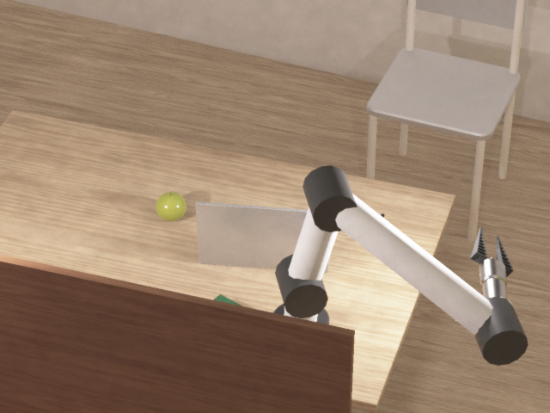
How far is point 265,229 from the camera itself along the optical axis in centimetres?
451.0

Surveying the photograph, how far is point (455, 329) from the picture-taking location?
5.821 m

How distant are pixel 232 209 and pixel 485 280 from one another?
68.2 cm

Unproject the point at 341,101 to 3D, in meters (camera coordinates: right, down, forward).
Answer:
(0.255, -0.400, 6.823)

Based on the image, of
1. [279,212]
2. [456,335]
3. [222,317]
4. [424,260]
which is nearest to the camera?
[222,317]

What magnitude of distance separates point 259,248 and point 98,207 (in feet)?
1.676

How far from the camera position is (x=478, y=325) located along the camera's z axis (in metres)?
4.086

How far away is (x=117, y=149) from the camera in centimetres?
501.1

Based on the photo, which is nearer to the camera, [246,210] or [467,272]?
[246,210]

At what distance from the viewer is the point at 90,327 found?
3.895m

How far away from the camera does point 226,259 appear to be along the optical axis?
460.1cm

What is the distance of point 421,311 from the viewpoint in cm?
589.2

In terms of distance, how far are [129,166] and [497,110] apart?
1570 millimetres

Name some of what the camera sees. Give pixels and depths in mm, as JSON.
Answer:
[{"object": "laptop", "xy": [247, 234], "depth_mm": 4530}]

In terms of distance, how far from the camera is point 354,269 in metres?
4.610

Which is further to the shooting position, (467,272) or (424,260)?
(467,272)

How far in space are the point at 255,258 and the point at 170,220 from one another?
0.951 feet

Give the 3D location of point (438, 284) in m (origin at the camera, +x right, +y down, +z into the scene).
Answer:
(0.377, 0.179, 4.102)
